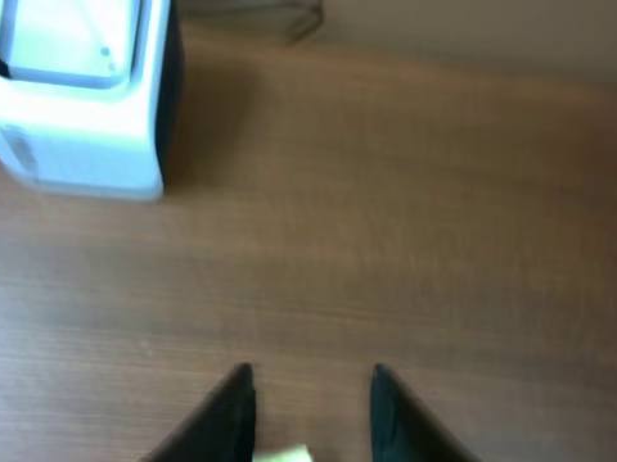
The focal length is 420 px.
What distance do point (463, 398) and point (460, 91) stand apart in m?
0.226

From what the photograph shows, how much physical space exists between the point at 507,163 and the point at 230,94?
20.5cm

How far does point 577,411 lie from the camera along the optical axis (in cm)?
23.0

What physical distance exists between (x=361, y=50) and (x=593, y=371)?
0.274 metres

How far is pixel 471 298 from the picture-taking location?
25.2cm

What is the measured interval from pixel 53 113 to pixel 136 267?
0.091 meters

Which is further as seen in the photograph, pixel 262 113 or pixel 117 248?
pixel 262 113

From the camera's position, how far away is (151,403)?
211 millimetres

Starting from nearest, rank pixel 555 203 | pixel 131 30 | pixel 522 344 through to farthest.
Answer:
pixel 131 30 → pixel 522 344 → pixel 555 203

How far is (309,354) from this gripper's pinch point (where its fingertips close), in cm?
13.9

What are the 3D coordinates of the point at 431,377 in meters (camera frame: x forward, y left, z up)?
(0.231, -0.068, -0.082)

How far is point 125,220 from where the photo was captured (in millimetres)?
252

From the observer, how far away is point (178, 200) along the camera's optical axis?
0.260 m

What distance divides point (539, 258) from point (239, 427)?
25.4 centimetres

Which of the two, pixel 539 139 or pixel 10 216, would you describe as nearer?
pixel 10 216

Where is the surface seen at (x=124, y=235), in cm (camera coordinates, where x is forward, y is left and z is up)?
(24.8, 10.9, -0.3)

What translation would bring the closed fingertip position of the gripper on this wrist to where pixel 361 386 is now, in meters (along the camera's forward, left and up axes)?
(0.130, -0.028, -0.050)

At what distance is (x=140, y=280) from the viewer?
237mm

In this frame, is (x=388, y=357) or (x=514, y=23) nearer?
(x=388, y=357)

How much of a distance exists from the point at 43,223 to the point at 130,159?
0.073 m

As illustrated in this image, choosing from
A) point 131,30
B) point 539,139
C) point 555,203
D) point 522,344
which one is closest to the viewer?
point 131,30

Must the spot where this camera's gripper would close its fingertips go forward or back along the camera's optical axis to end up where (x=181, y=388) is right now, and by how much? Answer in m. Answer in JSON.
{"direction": "forward", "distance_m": 0.121}

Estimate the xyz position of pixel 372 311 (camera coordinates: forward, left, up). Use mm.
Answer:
(243, -37, -47)

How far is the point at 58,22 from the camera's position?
0.212 meters

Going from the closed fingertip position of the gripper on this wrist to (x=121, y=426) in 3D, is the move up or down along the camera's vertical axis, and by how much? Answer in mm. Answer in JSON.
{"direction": "down", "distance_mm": 62}

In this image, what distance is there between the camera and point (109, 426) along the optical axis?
0.674 feet

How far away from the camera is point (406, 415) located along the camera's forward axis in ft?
0.223
